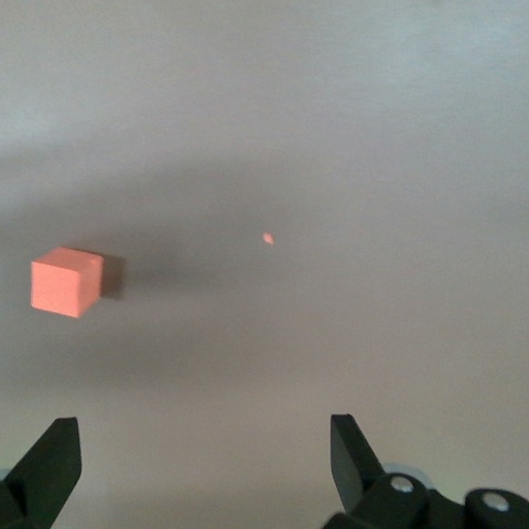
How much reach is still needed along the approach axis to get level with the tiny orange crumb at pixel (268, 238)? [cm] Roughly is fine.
35 cm.
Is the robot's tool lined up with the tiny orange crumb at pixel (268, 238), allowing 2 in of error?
No.
